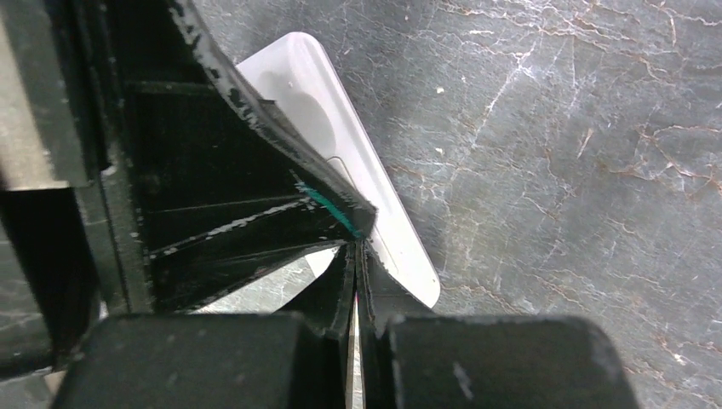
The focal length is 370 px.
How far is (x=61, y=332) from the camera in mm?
71

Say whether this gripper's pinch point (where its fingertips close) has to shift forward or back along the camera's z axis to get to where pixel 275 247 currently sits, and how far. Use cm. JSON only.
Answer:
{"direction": "back", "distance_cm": 3.3}

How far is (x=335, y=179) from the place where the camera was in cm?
11.4

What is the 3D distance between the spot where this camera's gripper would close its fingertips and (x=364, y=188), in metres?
0.03

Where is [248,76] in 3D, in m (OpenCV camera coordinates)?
(-0.047, -0.054, 0.154)

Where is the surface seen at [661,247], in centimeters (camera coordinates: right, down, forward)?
(13.2, 1.9, 15.8)

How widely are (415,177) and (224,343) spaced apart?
5.65 inches

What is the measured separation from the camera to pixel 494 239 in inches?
6.61

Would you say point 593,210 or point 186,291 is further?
point 593,210

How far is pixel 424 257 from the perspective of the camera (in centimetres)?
16.9

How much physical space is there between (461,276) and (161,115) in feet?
0.47

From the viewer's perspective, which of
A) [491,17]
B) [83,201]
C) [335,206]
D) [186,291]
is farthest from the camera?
[491,17]

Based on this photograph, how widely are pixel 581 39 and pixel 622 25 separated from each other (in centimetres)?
1.6

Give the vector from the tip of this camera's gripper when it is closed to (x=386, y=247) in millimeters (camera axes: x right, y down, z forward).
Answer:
(14, 2, 18)

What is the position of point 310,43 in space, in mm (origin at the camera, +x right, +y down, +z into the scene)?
(-20, -67, 153)

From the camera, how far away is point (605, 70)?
0.15 meters

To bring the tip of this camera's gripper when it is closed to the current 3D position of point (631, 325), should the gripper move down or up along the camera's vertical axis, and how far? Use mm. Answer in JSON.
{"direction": "down", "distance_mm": 37}

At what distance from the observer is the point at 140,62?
0.213ft

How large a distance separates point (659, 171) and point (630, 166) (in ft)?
0.04

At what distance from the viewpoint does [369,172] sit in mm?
163

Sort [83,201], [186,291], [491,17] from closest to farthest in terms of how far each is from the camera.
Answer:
[83,201] → [186,291] → [491,17]

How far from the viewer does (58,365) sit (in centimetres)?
7.1

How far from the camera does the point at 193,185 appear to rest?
0.09 metres

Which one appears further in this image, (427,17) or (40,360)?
(427,17)

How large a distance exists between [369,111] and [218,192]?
0.301 ft

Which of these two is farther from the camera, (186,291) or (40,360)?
(186,291)

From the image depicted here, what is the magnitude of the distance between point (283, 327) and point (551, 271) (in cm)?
16.5
